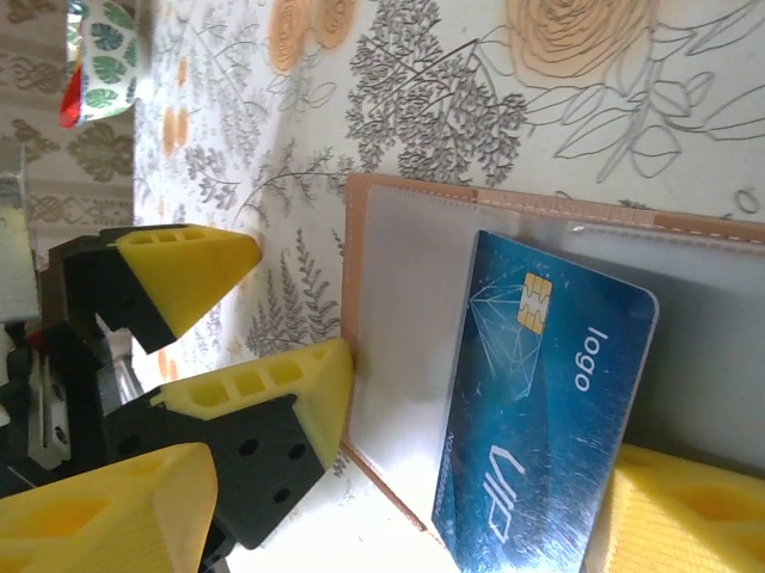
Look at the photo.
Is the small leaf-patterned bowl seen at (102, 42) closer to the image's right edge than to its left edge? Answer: No.
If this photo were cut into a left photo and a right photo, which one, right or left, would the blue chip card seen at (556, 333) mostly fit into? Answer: Right.
